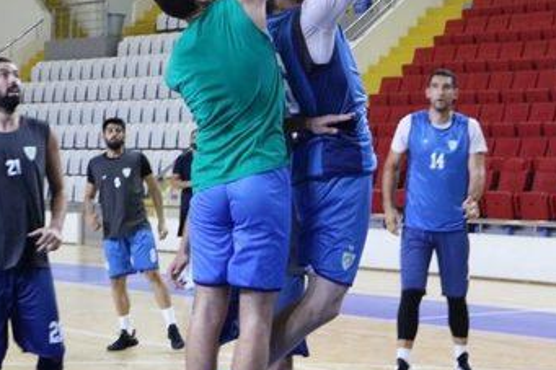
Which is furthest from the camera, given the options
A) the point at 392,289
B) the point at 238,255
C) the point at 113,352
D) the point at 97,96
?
the point at 97,96

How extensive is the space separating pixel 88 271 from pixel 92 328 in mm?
5283

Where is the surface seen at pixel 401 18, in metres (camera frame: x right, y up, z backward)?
(1.99, 2.68, -22.57)

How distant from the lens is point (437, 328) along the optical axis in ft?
36.8

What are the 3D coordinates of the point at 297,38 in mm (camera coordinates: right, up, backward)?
(70, 522, -4982)

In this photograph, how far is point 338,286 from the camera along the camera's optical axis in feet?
16.8

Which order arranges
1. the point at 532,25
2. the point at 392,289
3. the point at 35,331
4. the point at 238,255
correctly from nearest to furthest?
1. the point at 238,255
2. the point at 35,331
3. the point at 392,289
4. the point at 532,25

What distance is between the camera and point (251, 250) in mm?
4756

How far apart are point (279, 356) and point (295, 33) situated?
1.17 m

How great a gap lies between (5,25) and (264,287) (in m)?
24.9

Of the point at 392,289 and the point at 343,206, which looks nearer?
the point at 343,206

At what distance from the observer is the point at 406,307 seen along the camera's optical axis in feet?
26.5

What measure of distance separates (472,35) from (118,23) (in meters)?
9.07

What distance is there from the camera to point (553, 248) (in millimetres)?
15175

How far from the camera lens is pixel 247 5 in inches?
189

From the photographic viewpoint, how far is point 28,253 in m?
5.82

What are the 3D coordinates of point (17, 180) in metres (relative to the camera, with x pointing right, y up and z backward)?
(-1.10, 0.02, -5.86)

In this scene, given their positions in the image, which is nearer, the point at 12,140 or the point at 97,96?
the point at 12,140

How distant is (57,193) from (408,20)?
1706cm

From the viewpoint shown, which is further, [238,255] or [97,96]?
[97,96]

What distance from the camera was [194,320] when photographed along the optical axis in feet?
16.3

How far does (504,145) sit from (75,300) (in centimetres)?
648

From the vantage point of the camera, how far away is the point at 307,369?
8899 millimetres
